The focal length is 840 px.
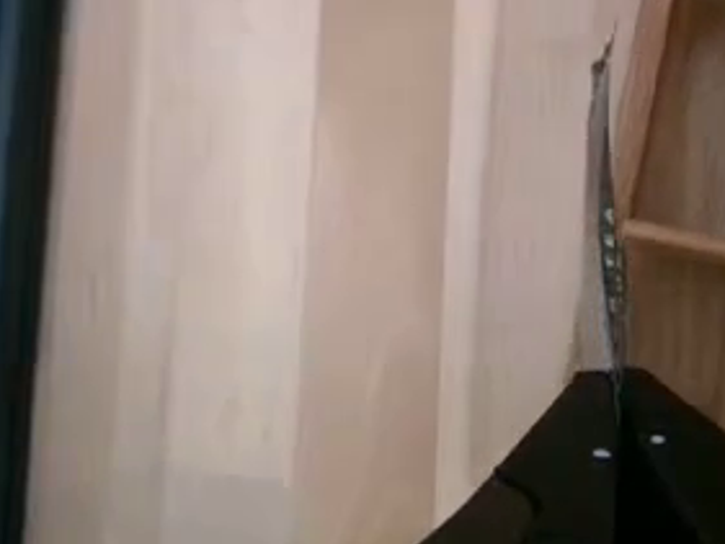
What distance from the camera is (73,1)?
32.6 centimetres

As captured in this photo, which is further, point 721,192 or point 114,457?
point 114,457

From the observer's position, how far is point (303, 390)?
0.28 metres

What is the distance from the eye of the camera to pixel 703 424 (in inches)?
3.14

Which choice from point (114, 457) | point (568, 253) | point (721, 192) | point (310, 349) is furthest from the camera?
point (114, 457)

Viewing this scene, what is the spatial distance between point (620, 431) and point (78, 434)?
260 millimetres

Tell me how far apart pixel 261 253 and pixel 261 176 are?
1.02 inches

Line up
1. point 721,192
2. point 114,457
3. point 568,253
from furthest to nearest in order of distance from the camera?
1. point 114,457
2. point 568,253
3. point 721,192

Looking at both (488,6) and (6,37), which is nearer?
(488,6)

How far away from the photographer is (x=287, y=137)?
0.29m

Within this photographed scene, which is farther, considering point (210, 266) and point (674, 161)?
point (210, 266)

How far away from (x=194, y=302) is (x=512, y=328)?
10.9cm

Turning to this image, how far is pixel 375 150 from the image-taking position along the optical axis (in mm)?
276

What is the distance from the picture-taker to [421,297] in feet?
0.87

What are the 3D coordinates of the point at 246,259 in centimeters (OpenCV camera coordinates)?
(-3.7, -0.4, 29.1)

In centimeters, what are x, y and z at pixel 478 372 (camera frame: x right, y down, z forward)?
(3.6, 3.1, 25.6)

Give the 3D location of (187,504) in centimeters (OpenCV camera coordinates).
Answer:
(-5.5, 7.6, 29.1)

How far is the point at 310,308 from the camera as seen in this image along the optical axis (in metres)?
0.28

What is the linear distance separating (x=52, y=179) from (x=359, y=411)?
0.14 m

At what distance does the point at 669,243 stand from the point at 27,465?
0.767 ft

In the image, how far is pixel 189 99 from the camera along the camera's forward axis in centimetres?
30.4

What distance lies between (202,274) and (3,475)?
3.73 inches

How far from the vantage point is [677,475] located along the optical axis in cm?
7.0
